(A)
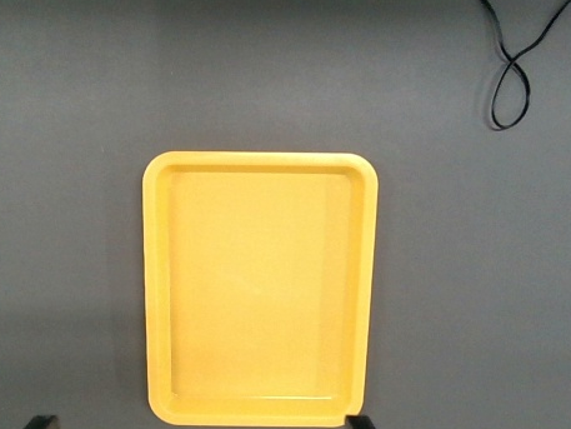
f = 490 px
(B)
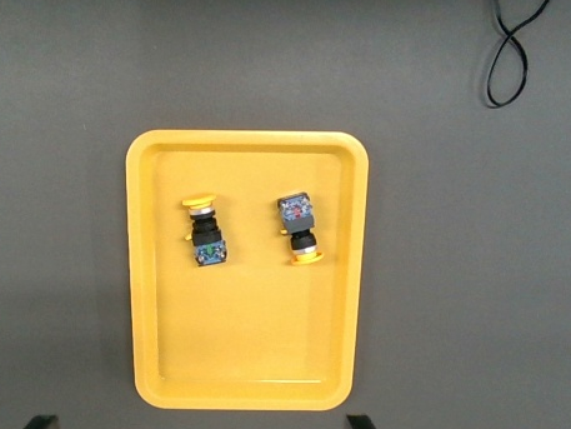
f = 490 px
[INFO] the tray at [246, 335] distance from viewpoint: 60.5 cm
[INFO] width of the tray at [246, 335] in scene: 26.8 cm
